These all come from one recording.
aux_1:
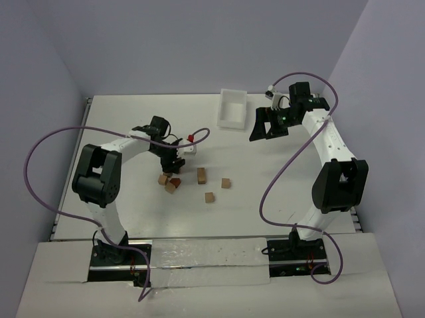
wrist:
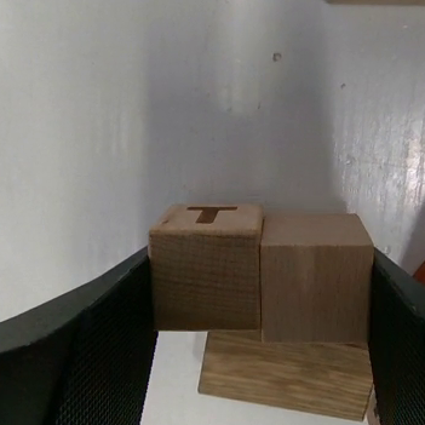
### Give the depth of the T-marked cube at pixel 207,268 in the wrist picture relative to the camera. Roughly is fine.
5 inches.

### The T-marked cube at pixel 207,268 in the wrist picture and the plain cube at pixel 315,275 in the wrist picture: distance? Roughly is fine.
1 inch.

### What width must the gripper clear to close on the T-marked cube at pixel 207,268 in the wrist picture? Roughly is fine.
1 inch.

